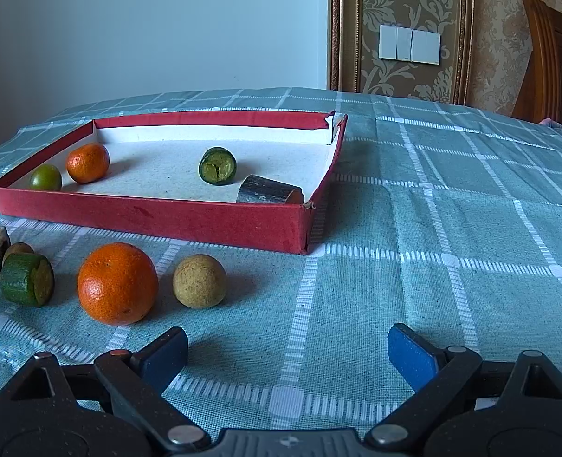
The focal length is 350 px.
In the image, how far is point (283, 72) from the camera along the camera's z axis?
2.846 feet

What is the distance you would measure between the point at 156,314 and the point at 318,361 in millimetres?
90

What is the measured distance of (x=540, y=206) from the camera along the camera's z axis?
267mm

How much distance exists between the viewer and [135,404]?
0.063 metres

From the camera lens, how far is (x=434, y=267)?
0.657 feet

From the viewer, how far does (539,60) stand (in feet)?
2.385

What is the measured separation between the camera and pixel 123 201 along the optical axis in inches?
8.48

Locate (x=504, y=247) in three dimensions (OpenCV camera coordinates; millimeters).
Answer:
(164, 12, 216)

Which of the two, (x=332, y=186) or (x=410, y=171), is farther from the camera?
(x=410, y=171)

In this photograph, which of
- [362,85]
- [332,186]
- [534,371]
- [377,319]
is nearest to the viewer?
[534,371]

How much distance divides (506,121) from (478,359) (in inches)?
24.56

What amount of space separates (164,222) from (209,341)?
0.094 metres

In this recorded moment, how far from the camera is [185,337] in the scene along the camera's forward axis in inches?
5.36

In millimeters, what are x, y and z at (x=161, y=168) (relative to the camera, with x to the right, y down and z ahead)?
(-118, -60, 326)

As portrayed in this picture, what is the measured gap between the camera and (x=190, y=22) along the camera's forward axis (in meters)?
0.771

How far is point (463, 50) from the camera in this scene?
0.772 m

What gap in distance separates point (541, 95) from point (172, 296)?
43.40 inches

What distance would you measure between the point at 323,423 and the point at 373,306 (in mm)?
72

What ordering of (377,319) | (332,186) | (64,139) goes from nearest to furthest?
(377,319), (332,186), (64,139)

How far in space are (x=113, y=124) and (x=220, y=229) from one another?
0.973 ft

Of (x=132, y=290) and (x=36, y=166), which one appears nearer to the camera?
(x=132, y=290)

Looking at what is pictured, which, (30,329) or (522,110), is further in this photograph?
(522,110)

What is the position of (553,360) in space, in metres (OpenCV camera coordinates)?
(0.147, 0.069, 0.133)
